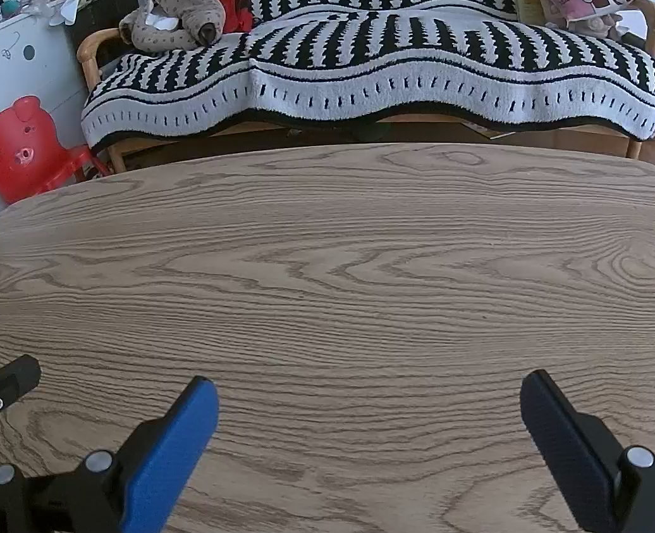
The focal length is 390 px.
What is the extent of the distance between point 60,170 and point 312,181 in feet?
3.438

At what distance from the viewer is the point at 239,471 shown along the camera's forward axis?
20.1cm

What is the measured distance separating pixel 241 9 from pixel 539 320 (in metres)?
1.321

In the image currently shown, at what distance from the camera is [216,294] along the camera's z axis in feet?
1.003

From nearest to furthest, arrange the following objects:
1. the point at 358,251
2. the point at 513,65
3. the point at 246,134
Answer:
the point at 358,251 → the point at 513,65 → the point at 246,134

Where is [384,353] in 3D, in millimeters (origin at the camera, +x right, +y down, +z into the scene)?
(36, 56, 245)

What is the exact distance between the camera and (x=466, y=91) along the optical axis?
0.774 meters

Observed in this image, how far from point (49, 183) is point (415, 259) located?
1157 mm

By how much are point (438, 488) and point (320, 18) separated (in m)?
1.353

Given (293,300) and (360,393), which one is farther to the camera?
(293,300)

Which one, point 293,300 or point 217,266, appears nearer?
point 293,300

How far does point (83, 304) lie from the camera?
32.4 centimetres

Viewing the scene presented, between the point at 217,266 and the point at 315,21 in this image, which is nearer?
the point at 217,266

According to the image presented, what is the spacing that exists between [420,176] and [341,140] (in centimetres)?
58.7

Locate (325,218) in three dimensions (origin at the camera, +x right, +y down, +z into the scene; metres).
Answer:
(-0.002, -0.044, 0.354)

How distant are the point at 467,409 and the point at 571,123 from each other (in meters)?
0.847

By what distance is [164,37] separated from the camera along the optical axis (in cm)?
98.2

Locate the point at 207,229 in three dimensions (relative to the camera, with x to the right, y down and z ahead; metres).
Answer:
(-0.120, -0.036, 0.371)

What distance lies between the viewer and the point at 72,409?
242 millimetres

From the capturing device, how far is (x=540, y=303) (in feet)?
0.820

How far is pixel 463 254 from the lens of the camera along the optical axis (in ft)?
0.972

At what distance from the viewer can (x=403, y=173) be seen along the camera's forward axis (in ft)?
1.286

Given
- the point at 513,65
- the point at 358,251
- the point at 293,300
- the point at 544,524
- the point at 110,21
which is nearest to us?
the point at 544,524
